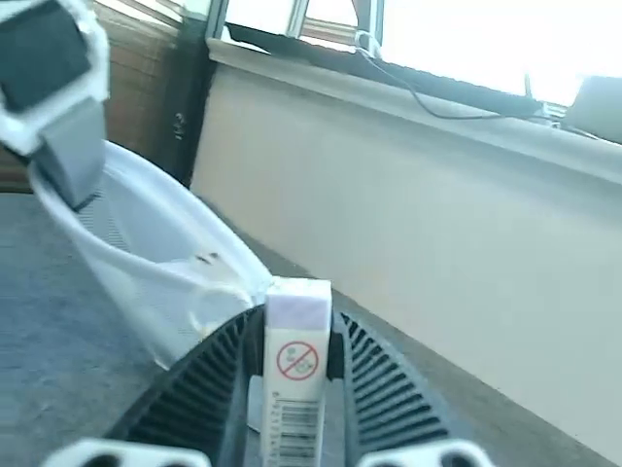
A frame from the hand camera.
Prompt: Tell me how far into the scene the eraser located at 293,374 sits, measured from the camera.
1. 11.5 cm 2. 23.6 cm 3. 48.3 cm 4. 5.6 cm
Response: 1.

Prompt: Verify: the surface at 153,155 has smaller depth from the camera than the surface at 503,384.
1. Yes 2. No
Response: 2.

Prompt: Find the distance between the eraser located at 293,374 and the surface at 375,441.
1. 3.9 cm 2. 5.6 cm
Response: 1.

Prompt: How far is the surface at 523,136 to the surface at 153,155?
1. 102.9 cm 2. 183.3 cm 3. 57.7 cm
Response: 3.

Prompt: Which one's nearer, the surface at 390,209 or the surface at 523,136?
1. the surface at 523,136 2. the surface at 390,209
Response: 1.

